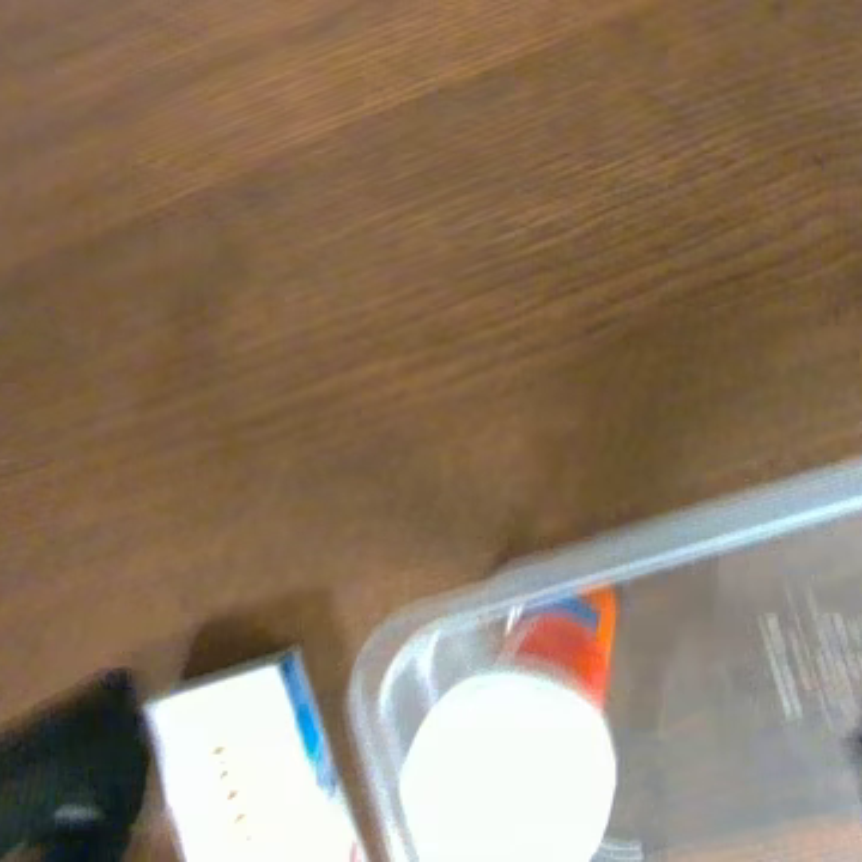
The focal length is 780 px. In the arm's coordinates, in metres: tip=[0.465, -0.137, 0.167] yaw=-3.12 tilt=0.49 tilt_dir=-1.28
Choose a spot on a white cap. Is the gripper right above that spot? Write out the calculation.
White cap: pixel (506, 786)
Spot straight below the gripper: (582, 540)
Offset right in the picture ~ -0.006 m
Offset up in the picture ~ -0.025 m
Picture right, in the arm's axes = (cos(yaw), sin(yaw)) = (cos(-3.12), sin(-3.12)) = (-1.000, -0.022)
Picture up, in the arm's axes = (-sin(yaw), cos(yaw)) = (0.022, -1.000)
Move = offset right * picture right + offset up * picture up = -0.006 * (-1.000, -0.022) + (-0.025) * (0.022, -1.000) = (0.005, 0.025) m
New position = tip + move = (0.465, -0.137) + (0.005, 0.025) = (0.470, -0.112) m
Length of the move = sqrt(0.005**2 + 0.025**2) = 0.025 m
Lined up (within 0.02 m)? 0.025 >= 0.02, so no
